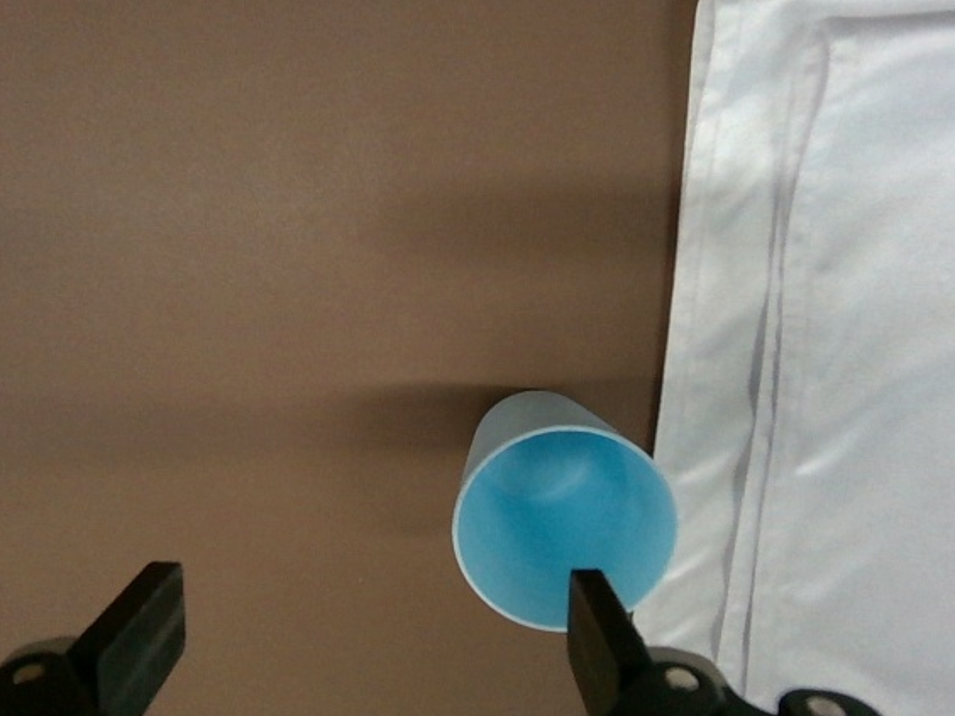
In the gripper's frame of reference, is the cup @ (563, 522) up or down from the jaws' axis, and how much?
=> 2.5 cm down
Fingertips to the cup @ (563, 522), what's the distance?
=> 14.9 cm
